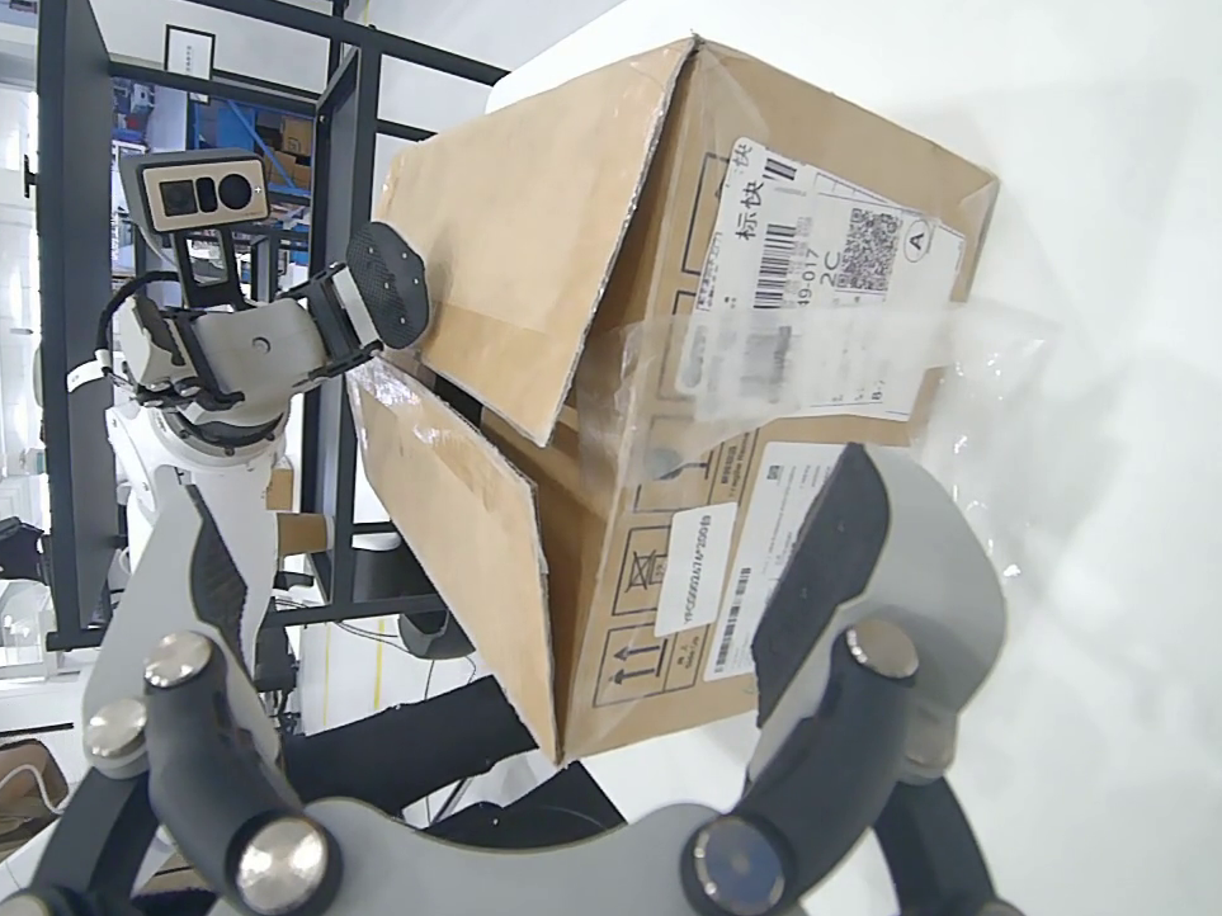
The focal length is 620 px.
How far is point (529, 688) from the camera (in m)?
0.225
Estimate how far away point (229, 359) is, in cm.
27.8
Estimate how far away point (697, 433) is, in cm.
20.6
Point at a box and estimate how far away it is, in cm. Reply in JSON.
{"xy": [593, 232], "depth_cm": 18.7}
